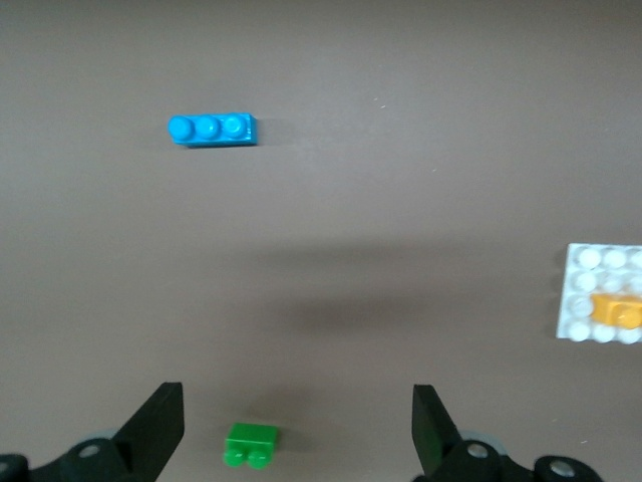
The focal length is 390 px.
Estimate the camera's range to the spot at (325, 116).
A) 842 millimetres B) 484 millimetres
B
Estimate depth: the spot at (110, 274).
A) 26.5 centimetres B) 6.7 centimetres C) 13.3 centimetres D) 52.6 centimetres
D
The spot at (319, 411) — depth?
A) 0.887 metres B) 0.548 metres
B
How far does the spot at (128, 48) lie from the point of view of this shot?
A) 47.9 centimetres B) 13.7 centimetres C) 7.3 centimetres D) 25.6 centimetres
A
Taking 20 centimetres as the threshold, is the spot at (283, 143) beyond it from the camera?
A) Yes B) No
A
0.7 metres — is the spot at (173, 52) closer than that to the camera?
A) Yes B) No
A
